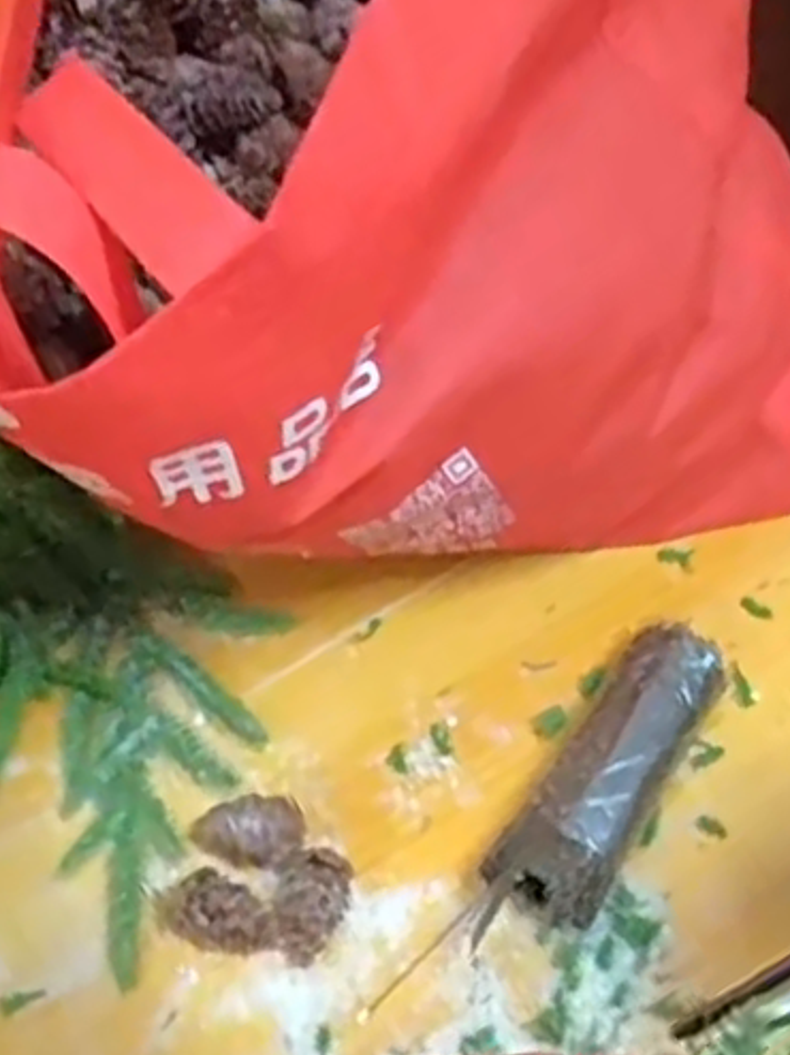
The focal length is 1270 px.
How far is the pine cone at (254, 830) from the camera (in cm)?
41.4
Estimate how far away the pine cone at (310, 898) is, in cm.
40.1
